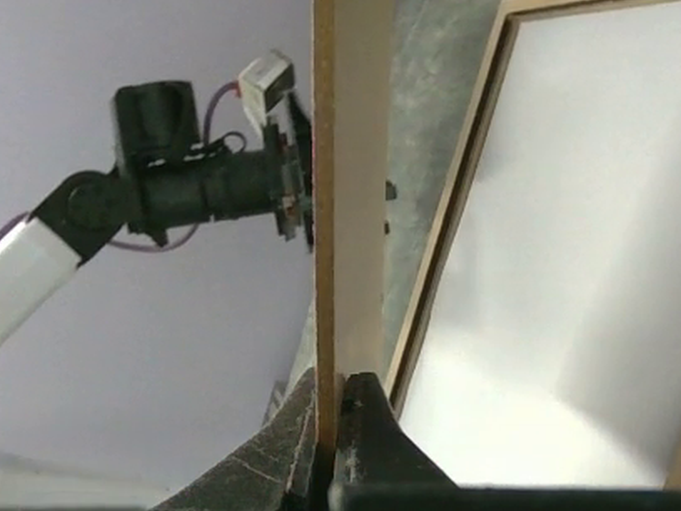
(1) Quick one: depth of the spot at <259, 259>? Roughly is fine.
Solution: About 36 inches
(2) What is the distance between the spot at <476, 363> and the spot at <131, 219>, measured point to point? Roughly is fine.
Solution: About 12 inches
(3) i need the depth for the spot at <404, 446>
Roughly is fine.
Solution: About 4 inches
